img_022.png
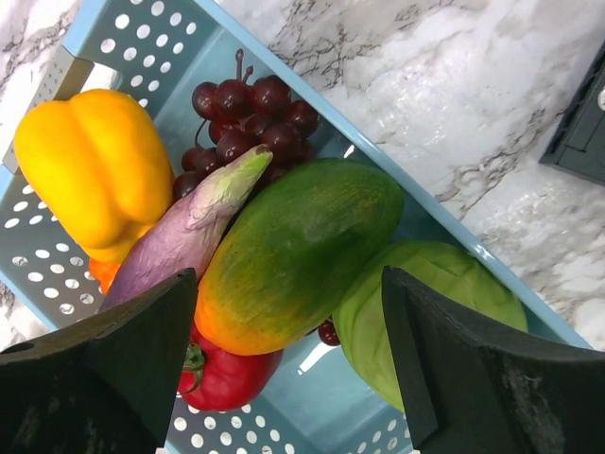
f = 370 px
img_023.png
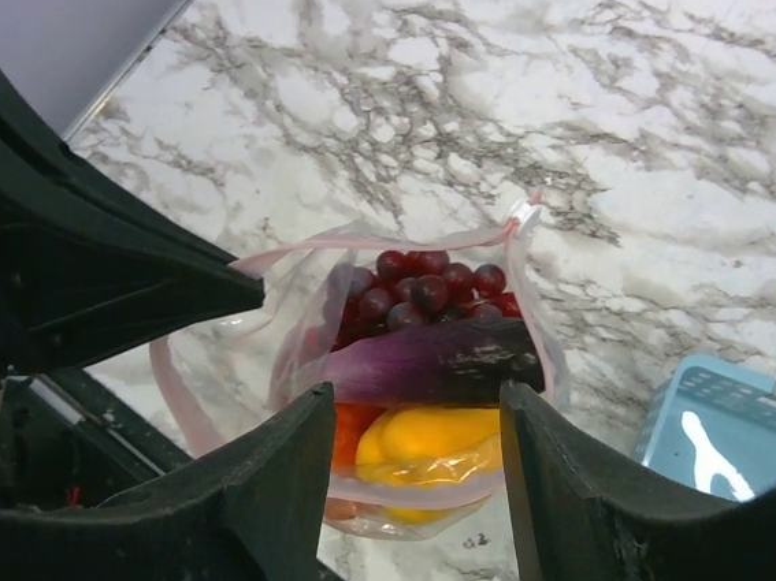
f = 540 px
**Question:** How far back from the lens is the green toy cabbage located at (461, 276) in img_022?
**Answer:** 0.158 m

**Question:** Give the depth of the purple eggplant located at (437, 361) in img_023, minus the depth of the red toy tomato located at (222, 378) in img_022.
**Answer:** 0.037 m

